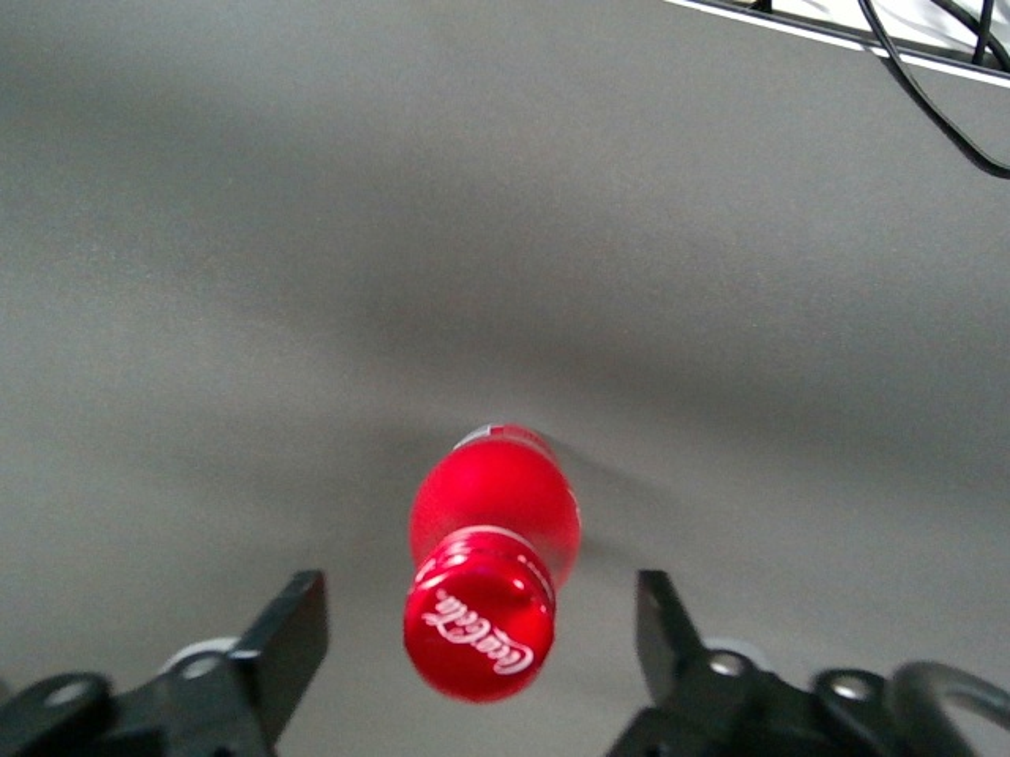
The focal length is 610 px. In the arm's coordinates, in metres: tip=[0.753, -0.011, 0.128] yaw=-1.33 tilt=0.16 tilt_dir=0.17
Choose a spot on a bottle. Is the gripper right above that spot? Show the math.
Bottle: at (496, 529)
Spot straight below the gripper: (474, 588)
Error right in the image ≈ 0.007 m
Error up in the image ≈ 0.022 m
Image right, in the arm's axes = (cos(yaw), sin(yaw)) = (cos(-1.33), sin(-1.33)) = (0.238, -0.971)
Image up, in the arm's axes = (-sin(yaw), cos(yaw)) = (0.971, 0.238)
Move = error right × image right + error up × image up = 0.007 × (0.238, -0.971) + 0.022 × (0.971, 0.238) = (0.023, -0.002) m
New position = tip + move = (0.753, -0.011) + (0.023, -0.002) = (0.776, -0.013) m
Length of the move = √(0.023² + (-0.002)²) = 0.023 m
Lined up (within 0.02 m)? 0.023 ≥ 0.02, so no
